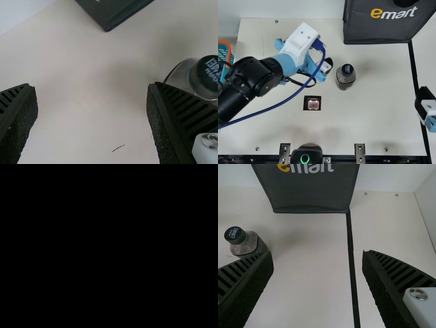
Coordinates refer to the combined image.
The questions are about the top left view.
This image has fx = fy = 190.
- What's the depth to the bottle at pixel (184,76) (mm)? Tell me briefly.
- About 196mm from the camera.
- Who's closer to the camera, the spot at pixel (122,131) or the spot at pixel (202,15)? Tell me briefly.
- The spot at pixel (122,131), it seems.
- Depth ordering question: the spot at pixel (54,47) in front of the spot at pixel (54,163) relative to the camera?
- no
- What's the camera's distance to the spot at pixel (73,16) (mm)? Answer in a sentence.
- The camera is 383mm from the spot at pixel (73,16).
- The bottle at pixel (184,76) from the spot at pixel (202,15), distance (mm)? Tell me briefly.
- roughly 250mm
